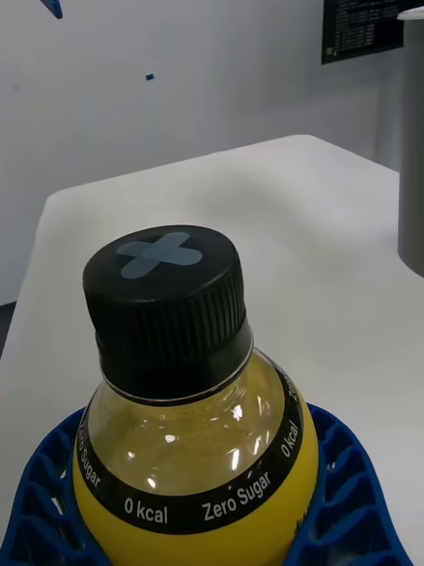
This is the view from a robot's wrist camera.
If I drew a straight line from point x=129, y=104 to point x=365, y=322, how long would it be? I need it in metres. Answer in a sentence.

It comes to 1.46 m.

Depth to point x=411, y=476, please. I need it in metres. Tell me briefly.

Looks like 0.23 m.

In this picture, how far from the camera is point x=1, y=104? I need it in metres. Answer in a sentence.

Its depth is about 1.37 m.

